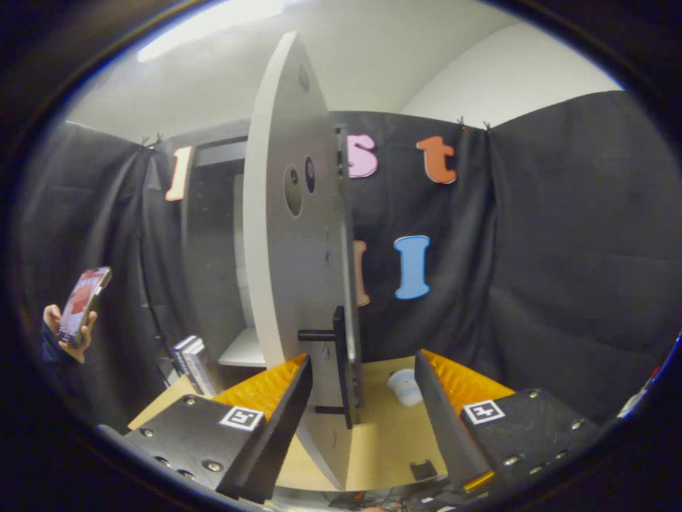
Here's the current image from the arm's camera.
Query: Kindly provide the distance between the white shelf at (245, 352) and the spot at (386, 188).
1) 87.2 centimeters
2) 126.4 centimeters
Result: 1)
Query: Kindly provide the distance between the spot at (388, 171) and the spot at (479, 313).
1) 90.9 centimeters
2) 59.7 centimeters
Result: 1)
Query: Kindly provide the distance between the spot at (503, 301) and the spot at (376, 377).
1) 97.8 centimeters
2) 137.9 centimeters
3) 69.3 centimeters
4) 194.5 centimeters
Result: 3)
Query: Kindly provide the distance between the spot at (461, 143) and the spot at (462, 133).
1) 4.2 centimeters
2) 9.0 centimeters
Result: 2)
